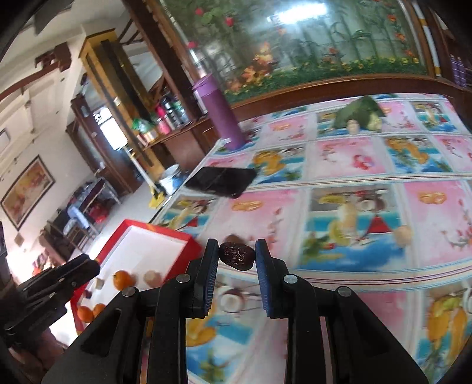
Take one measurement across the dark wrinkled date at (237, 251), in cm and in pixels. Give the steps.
Actual size ≈ 1.7 cm
Edge pixels: (232, 267), (240, 243)
Size in pixels = √((240 − 232)² + (267 − 243)²) = 25 px
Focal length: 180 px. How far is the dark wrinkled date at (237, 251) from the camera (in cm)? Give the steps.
Distance from the camera = focal length × actual size ÷ size in pixels = 180 × 1.7 ÷ 25 = 12.2 cm
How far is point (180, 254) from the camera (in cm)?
20.9
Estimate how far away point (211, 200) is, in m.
0.350
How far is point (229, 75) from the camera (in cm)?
118.2
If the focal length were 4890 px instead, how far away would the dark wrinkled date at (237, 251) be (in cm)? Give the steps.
Distance from the camera = focal length × actual size ÷ size in pixels = 4890 × 1.7 ÷ 25 = 332.5 cm
